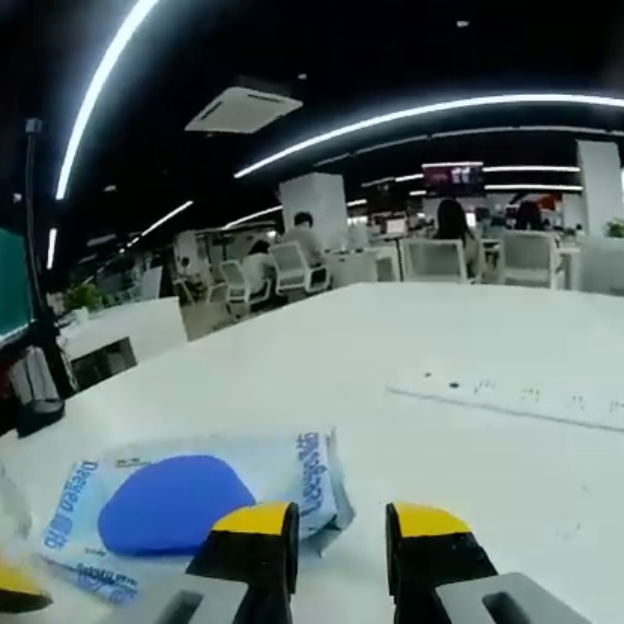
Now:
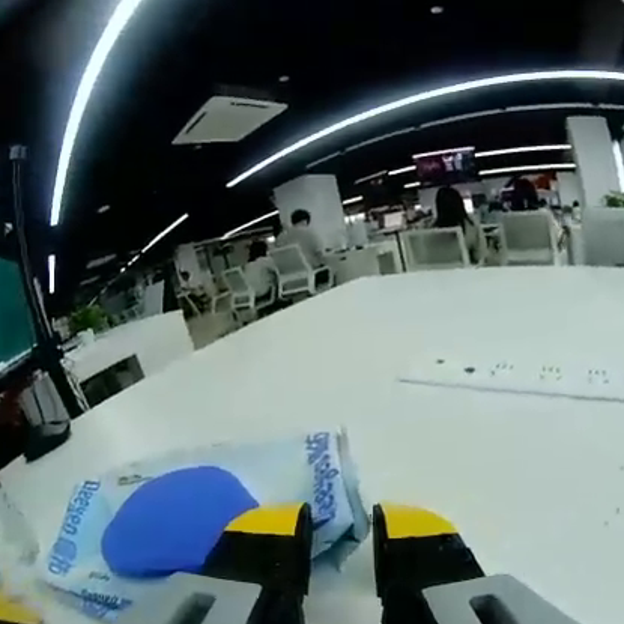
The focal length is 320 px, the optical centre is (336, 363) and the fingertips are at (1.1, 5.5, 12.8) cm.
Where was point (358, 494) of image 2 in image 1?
[343, 489]
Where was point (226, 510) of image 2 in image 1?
[219, 500]
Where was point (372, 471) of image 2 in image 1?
[357, 469]
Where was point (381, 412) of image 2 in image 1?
[369, 417]
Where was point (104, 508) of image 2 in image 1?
[101, 489]
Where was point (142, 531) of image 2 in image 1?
[138, 513]
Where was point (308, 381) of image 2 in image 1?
[302, 382]
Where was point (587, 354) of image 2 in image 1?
[571, 379]
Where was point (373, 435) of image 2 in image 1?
[362, 437]
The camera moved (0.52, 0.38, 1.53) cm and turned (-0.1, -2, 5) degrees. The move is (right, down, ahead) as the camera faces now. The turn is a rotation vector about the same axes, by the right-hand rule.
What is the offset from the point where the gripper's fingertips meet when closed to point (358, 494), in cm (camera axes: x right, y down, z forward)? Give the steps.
In image 1: (343, 489)
Lens distortion: small
Corrected for the turn = (343, 489) rotated by (0.1, 2, -5) degrees = (365, 487)
Shift in x = 365 - 358 = 7 px, too small to triangulate
Depth by eye ≈ 14.0 cm
Right of the camera ≈ 1.0 cm
Down from the camera ≈ 6.2 cm
Offset = (right, down, depth) - fingertips = (1.0, 6.2, 14.0) - (1.1, 5.5, 12.8) = (-0.1, 0.7, 1.2) cm
Would closing now pinch that exact spot? maybe
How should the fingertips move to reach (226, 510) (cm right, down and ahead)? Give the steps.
In image 1: (219, 500)
Lens distortion: too large to triangulate
Depth by eye ≈ 14.7 cm
Right of the camera ≈ -5.8 cm
Down from the camera ≈ 7.7 cm
Offset = (right, down, depth) - fingertips = (-5.8, 7.7, 14.7) - (1.1, 5.5, 12.8) = (-6.9, 2.2, 1.9) cm
Would closing now pinch that exact spot? no
